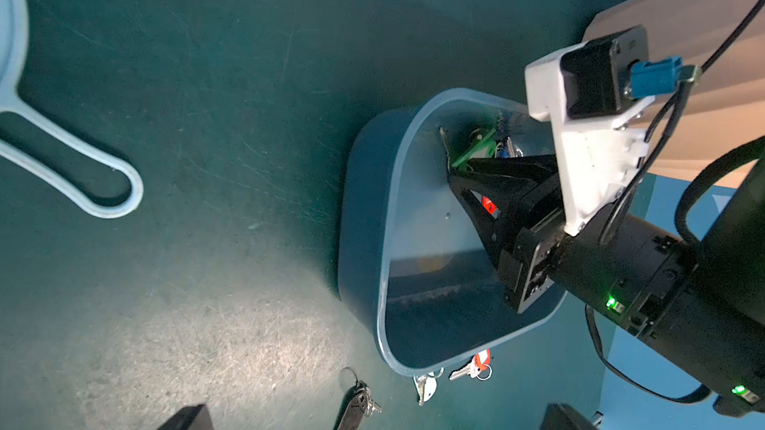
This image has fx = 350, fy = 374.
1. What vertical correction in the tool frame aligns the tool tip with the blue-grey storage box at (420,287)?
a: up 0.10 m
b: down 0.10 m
b: down 0.10 m
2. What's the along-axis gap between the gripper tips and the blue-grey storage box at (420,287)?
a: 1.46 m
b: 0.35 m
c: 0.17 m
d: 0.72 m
c: 0.17 m
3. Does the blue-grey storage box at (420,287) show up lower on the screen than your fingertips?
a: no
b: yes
a: no
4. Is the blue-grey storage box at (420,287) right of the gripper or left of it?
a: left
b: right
b: right
